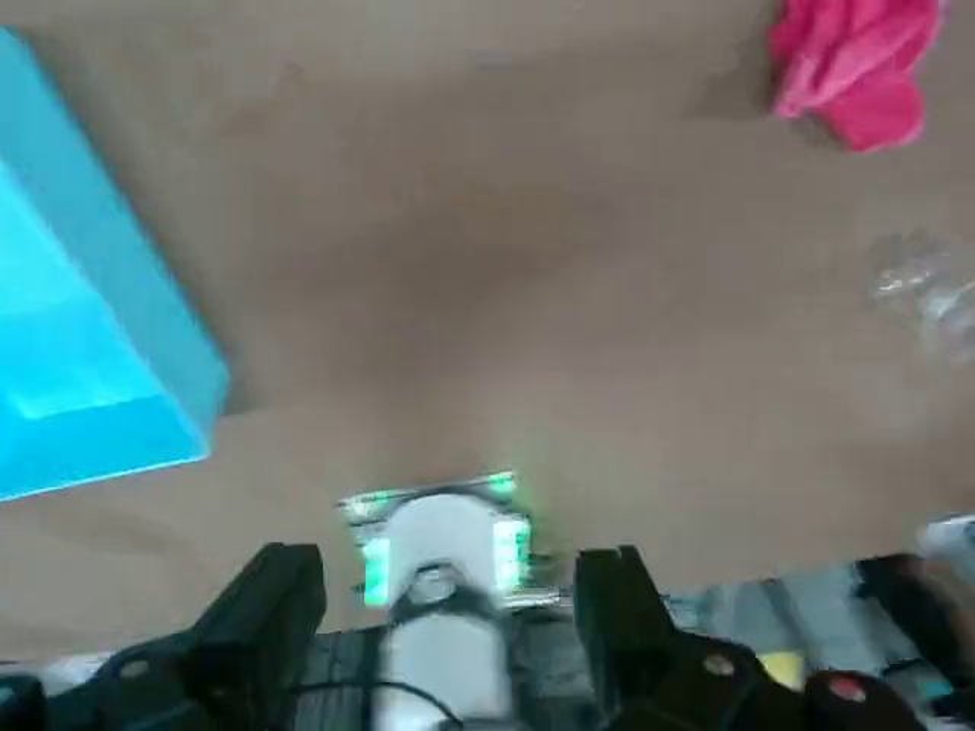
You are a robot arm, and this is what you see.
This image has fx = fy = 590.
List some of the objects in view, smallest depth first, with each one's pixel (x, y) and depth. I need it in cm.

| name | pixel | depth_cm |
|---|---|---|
| pink cloth | [849, 63] | 38.2 |
| clear plastic object | [931, 282] | 53.7 |
| blue plastic bin | [107, 370] | 55.0 |

